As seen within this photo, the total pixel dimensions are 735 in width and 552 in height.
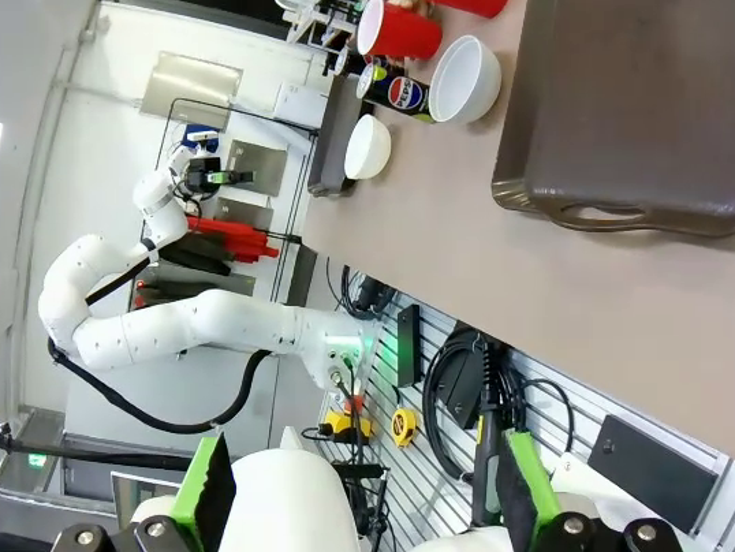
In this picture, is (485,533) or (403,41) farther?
(403,41)

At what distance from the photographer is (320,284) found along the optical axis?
419.5 centimetres

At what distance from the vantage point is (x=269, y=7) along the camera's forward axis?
415.0 centimetres

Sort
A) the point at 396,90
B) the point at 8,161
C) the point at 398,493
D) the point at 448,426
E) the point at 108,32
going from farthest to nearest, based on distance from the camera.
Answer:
the point at 108,32 → the point at 8,161 → the point at 398,493 → the point at 448,426 → the point at 396,90

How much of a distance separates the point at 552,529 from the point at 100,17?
4975mm

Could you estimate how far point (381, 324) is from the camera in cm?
105.3

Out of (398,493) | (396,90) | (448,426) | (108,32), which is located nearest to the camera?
(396,90)

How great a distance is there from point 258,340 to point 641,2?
36.04 inches

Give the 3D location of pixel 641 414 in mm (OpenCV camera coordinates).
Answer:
(281, 137, 437)

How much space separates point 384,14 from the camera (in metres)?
0.66

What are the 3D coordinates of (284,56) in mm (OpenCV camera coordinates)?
(-753, -2052, 4262)

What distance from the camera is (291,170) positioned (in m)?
4.54

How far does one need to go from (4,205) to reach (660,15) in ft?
13.68

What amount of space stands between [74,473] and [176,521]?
5067 mm

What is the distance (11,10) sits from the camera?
8.029 ft

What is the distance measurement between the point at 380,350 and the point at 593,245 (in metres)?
0.71

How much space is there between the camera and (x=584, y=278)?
15.01 inches

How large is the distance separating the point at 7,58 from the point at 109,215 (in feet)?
5.66

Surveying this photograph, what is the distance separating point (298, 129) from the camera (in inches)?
176.80

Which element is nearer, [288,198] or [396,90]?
[396,90]

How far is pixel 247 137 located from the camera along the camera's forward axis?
14.297 feet

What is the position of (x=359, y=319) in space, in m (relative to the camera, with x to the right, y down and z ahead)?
(-0.017, 0.097, 1.110)

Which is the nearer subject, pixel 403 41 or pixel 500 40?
pixel 500 40
